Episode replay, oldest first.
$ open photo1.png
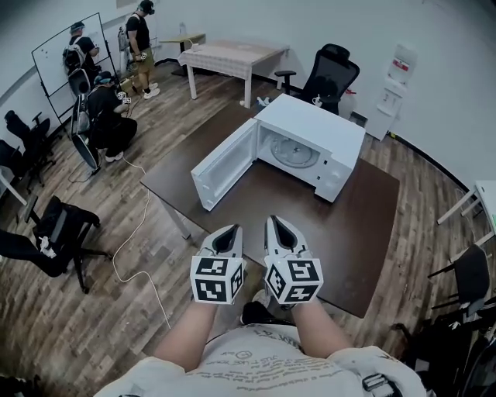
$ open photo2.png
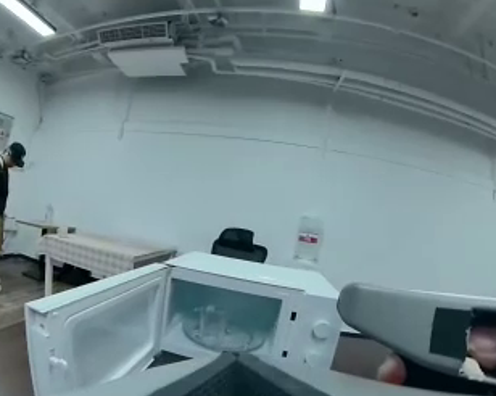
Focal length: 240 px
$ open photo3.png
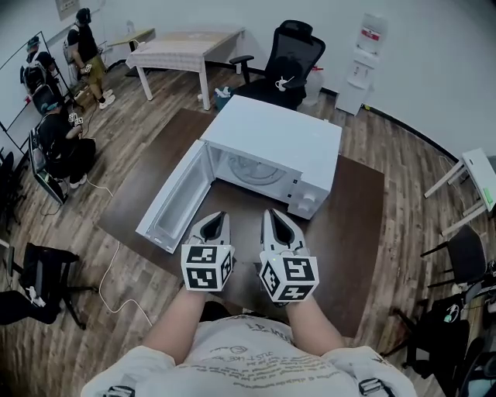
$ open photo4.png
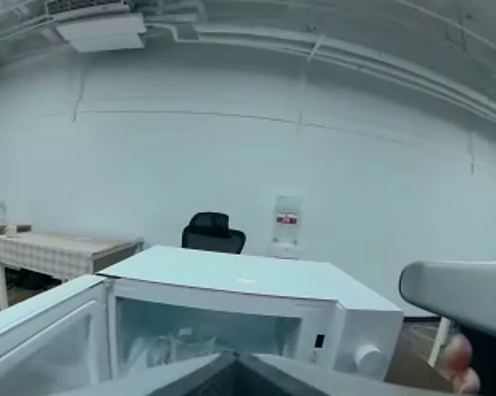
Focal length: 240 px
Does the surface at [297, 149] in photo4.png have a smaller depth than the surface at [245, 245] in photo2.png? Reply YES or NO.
NO
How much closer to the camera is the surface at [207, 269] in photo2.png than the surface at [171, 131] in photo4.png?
6.5 ft
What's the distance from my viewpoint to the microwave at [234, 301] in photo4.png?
~1.0 ft
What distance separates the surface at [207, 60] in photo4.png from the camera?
~8.7 ft
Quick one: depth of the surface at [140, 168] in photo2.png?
~9.8 ft
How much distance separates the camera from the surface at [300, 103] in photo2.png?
~9.6 ft
